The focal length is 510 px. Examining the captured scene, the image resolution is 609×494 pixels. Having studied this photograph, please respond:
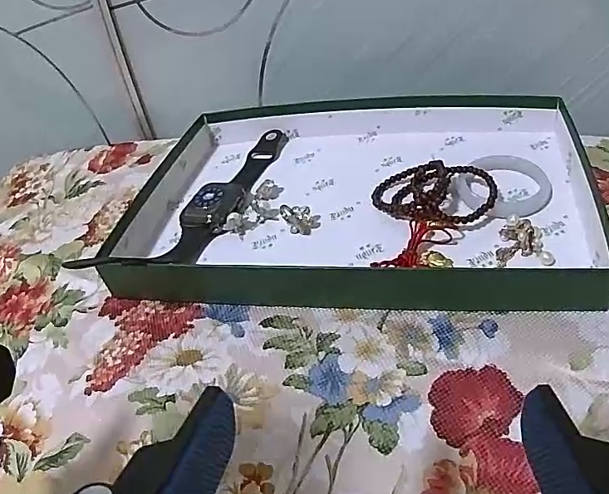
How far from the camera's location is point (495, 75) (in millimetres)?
431

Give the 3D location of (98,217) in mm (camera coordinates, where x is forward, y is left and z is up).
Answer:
(447, 191, 28)

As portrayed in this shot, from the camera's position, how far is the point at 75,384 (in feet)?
0.98

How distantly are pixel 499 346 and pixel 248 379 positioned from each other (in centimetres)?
14.0

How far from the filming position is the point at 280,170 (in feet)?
1.42

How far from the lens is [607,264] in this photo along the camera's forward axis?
0.830ft

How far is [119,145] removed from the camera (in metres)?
0.56

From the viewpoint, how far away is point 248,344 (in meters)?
0.30

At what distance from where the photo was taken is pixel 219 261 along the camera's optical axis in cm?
35.9

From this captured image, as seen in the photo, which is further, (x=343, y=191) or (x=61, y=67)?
(x=61, y=67)

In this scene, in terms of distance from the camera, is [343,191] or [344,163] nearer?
[343,191]

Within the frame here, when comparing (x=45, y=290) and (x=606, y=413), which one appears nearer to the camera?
(x=606, y=413)

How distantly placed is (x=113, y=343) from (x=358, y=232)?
0.18 meters

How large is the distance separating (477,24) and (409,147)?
13.1 centimetres

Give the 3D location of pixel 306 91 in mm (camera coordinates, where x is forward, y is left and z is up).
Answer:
(503, 1, 157)

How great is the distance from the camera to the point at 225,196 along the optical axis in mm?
387

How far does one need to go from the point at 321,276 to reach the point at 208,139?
25.3 centimetres
